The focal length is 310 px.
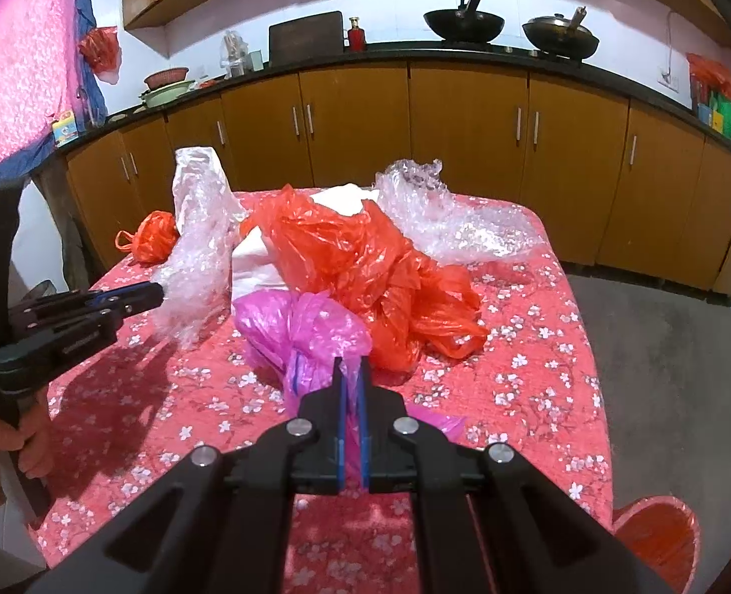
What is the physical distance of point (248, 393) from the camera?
0.593 feet

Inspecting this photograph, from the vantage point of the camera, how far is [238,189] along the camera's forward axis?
1.254m

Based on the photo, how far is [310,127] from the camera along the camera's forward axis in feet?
3.234

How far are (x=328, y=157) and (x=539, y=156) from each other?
75.1 centimetres

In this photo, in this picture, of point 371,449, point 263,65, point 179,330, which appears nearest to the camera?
point 371,449

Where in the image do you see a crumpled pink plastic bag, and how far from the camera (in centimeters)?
(298, 329), 14.0 centimeters

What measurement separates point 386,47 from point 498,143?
0.830 metres

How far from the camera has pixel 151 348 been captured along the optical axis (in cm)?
21.2

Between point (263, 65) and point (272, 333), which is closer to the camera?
point (272, 333)

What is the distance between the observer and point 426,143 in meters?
0.918

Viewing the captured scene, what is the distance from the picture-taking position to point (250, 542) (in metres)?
0.040

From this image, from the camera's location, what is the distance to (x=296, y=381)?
13.2 centimetres

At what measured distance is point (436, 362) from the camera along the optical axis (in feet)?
0.634

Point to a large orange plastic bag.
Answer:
[367, 264]

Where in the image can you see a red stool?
(658, 530)

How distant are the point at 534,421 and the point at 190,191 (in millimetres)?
349

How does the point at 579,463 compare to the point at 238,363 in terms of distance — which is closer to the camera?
the point at 579,463

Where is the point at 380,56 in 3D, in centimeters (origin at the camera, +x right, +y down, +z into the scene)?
(5.9, -75.8, 75.3)

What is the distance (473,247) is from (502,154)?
2.733 ft

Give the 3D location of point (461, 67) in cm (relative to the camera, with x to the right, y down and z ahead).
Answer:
(30.5, -69.9, 71.7)
